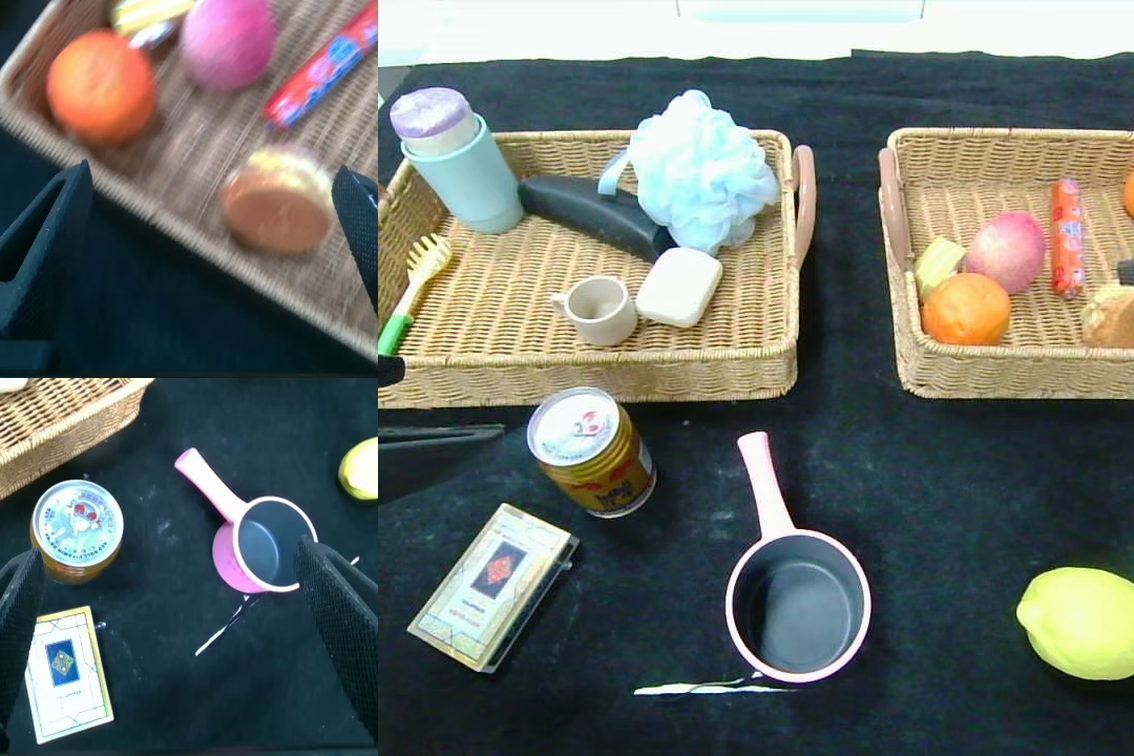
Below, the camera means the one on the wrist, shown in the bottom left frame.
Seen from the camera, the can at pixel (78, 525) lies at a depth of 218 millimeters.
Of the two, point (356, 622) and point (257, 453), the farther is point (257, 453).
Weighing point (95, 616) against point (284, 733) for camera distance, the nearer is point (95, 616).
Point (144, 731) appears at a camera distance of 293 millimeters.
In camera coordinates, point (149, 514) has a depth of 328 millimeters.
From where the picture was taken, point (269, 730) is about 340 millimeters away.
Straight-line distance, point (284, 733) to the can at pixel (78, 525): 282 millimeters.
